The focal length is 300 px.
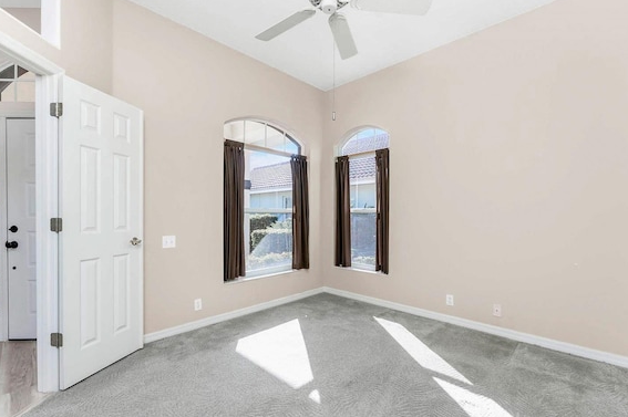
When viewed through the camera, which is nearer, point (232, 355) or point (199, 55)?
point (232, 355)

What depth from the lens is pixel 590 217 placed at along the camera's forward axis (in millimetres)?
2523

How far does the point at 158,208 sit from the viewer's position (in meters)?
3.03

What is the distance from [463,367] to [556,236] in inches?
59.3

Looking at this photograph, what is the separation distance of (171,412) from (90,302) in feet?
3.59

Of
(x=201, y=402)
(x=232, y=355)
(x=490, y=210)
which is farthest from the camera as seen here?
(x=490, y=210)

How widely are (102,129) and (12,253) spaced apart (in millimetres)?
1737

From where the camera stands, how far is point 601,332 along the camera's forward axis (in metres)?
2.45

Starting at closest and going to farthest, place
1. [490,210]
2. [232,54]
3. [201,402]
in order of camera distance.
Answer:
[201,402] → [490,210] → [232,54]

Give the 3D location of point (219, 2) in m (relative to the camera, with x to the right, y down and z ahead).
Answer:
(-0.89, -1.95, 2.88)

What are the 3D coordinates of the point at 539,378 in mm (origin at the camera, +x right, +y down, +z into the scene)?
(1726, 1302, 2183)

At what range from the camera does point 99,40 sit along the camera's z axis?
104 inches

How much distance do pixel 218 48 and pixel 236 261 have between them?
2.54 m

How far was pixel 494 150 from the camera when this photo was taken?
3068 mm

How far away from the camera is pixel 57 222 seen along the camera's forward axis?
216 cm

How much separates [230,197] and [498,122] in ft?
10.1

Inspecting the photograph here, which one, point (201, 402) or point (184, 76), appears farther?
point (184, 76)

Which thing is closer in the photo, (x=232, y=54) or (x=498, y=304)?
(x=498, y=304)

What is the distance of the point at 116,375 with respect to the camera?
2.30 meters

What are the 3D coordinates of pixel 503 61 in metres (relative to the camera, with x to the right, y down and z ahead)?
(1.95, -1.51, 3.02)

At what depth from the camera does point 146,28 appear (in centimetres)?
301

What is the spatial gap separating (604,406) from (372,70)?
13.2 ft

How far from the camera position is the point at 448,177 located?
3.41 metres
